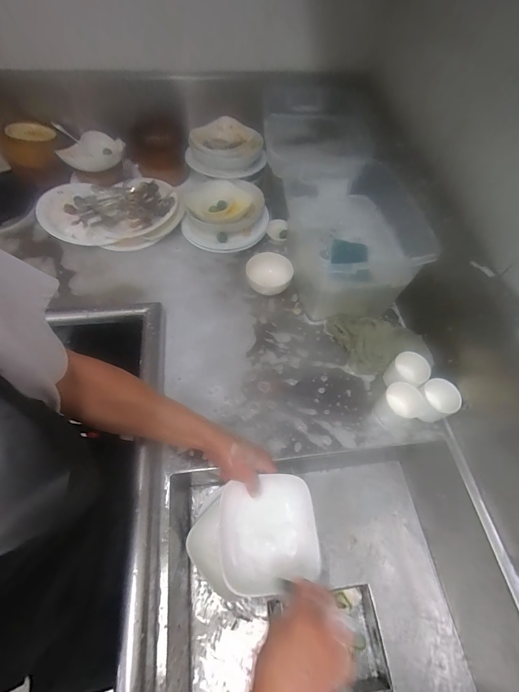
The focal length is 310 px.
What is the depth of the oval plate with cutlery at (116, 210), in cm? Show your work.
Edge pixels: (34, 213), (178, 204)
Actual size ≈ 38.1 cm
Apparent size = √((178 − 34)² + (213 − 204)²) = 144 px
Distance = focal length × actual size / apparent size = 310 × 38.1 / 144 = 82.0 cm
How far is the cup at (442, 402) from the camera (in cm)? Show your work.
Edge pixels: (423, 400), (462, 400)
Actual size ≈ 7.3 cm
Apparent size = 462 − 423 = 39 px
Distance = focal length × actual size / apparent size = 310 × 7.3 / 39 = 58.0 cm
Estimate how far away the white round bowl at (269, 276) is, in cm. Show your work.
Edge pixels: (245, 273), (293, 273)
Actual size ≈ 11.6 cm
Apparent size = 293 − 245 = 48 px
Distance = focal length × actual size / apparent size = 310 × 11.6 / 48 = 74.9 cm
